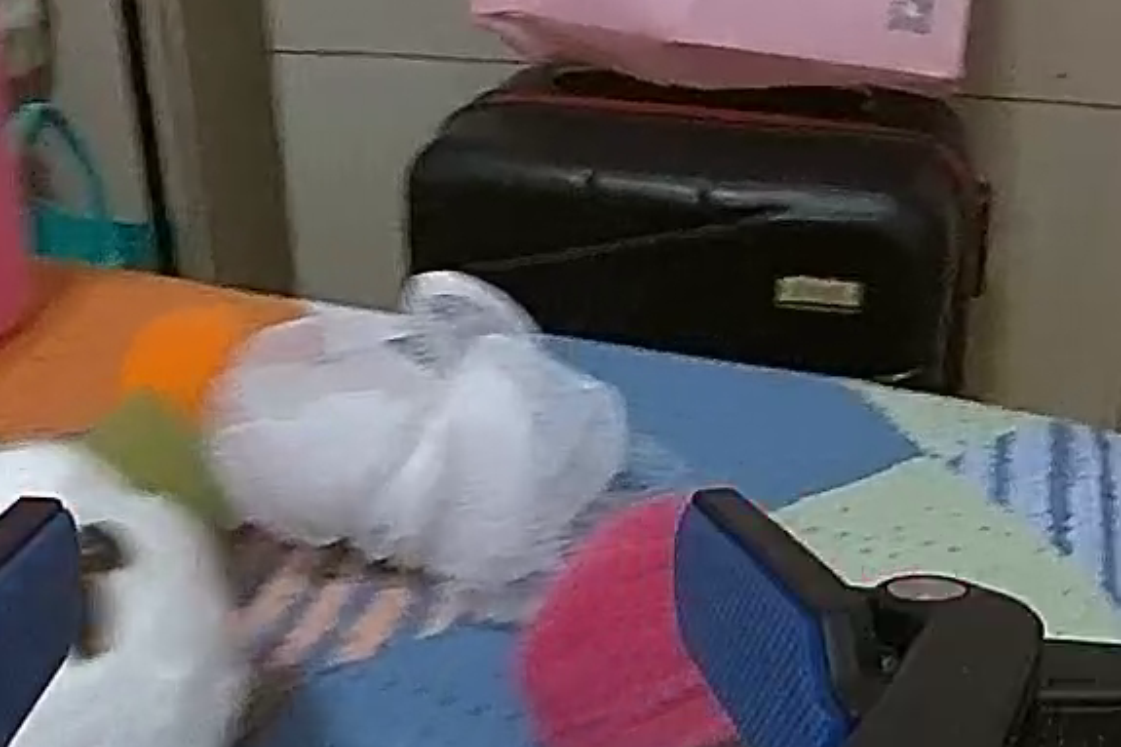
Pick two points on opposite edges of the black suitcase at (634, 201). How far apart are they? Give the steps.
Real span ≈ 36.8 cm
Endpoints: (409, 169), (986, 251)
Apparent span = √((986 − 409)² + (251 − 169)²) = 583 px
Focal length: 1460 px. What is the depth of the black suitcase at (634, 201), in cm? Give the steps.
Depth = focal length × real span ÷ apparent span = 1460 × 36.8 ÷ 583 = 92.2 cm
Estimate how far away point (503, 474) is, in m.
0.298
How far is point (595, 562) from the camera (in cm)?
26.1
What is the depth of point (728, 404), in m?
0.375
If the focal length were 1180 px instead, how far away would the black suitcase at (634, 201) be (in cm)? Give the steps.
Depth = focal length × real span ÷ apparent span = 1180 × 36.8 ÷ 583 = 74.5 cm
